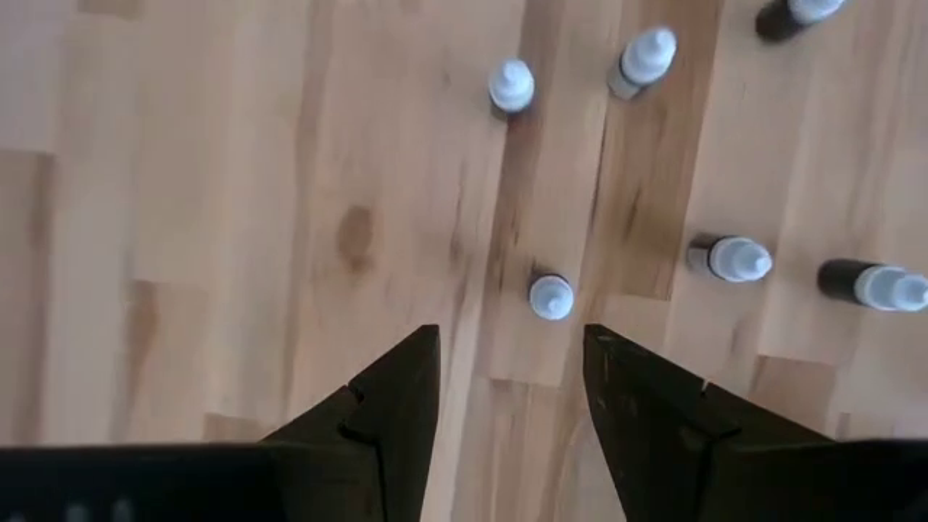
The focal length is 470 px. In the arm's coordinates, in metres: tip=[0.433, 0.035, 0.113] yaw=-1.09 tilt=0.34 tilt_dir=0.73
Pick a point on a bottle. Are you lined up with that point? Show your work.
Bottle: at (643, 64)
Where the gripper would land: (518, 295)
Gap right in the picture ~ 0.048 m
Gap up in the picture ~ 0.094 m
Picture right, in the arm's axes = (cos(yaw), sin(yaw)) = (cos(-1.09), sin(-1.09)) = (0.462, -0.887)
Picture up, in the arm's axes = (-sin(yaw), cos(yaw)) = (0.887, 0.462)
Move = gap right * picture right + gap up * picture up = 0.048 * (0.462, -0.887) + 0.094 * (0.887, 0.462) = (0.106, 0.001) m
Goal = tip + move = (0.433, 0.035) + (0.106, 0.001) = (0.539, 0.036) m
Length of the move = sqrt(0.106**2 + 0.001**2) = 0.106 m
Lined up (within 0.02 m)? 0.106 >= 0.02, so no
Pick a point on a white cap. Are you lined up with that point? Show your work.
White cap: at (548, 292)
Where the gripper would land: (518, 295)
Gap right in the picture ~ 0.012 m
Gap up in the picture ~ 0.005 m
Picture right, in the arm's axes = (cos(yaw), sin(yaw)) = (cos(-1.09), sin(-1.09)) = (0.462, -0.887)
Picture up, in the arm's axes = (-sin(yaw), cos(yaw)) = (0.887, 0.462)
Move = gap right * picture right + gap up * picture up = 0.012 * (0.462, -0.887) + 0.005 * (0.887, 0.462) = (0.010, -0.008) m
Goal = tip + move = (0.433, 0.035) + (0.010, -0.008) = (0.443, 0.027) m
Length of the move = sqrt(0.010**2 + (-0.008)**2) = 0.013 m
Lined up (within 0.02 m)? 0.013 < 0.02, so yes
